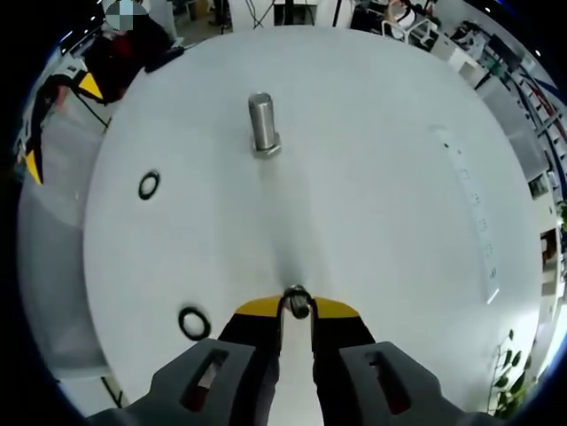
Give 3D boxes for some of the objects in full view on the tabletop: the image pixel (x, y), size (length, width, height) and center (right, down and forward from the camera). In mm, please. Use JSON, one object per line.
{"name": "silver metal bolt", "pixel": [267, 143], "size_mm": [25, 23, 67], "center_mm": [-16, -71, 154]}

